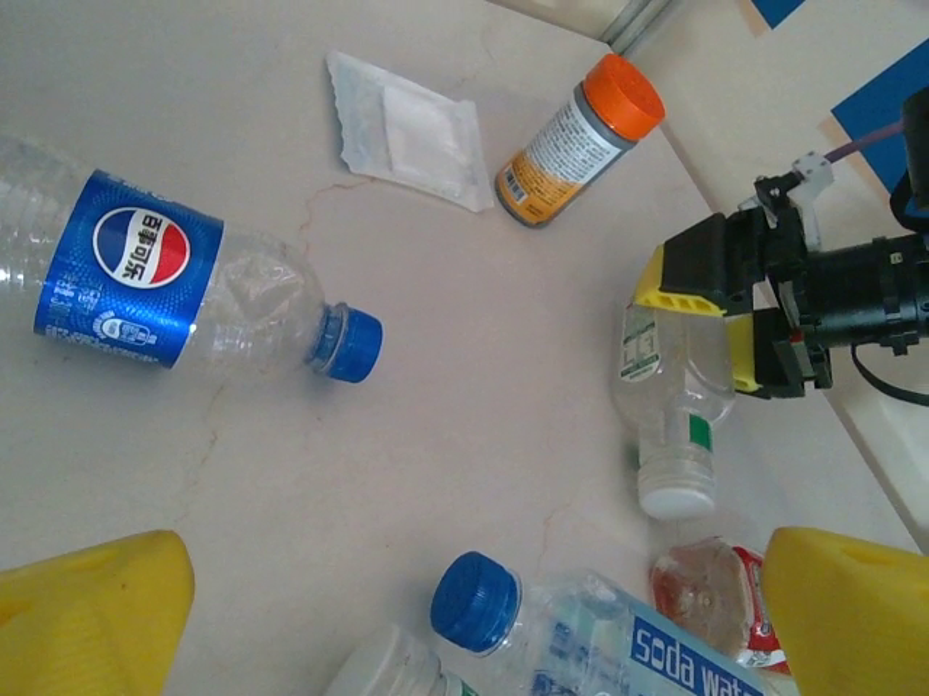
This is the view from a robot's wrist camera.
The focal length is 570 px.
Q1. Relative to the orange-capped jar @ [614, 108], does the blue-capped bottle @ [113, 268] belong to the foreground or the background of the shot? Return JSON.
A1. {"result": "the foreground"}

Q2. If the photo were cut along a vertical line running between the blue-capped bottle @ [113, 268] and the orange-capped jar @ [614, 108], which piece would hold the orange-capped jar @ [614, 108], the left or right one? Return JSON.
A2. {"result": "right"}

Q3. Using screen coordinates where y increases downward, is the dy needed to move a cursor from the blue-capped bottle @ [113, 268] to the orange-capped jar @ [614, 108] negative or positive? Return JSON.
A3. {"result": "negative"}

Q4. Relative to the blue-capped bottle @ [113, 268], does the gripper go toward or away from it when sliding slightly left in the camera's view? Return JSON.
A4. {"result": "toward"}

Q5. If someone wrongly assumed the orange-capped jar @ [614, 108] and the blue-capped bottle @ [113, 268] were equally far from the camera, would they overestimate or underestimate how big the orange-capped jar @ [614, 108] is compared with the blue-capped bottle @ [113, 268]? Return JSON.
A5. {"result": "underestimate"}

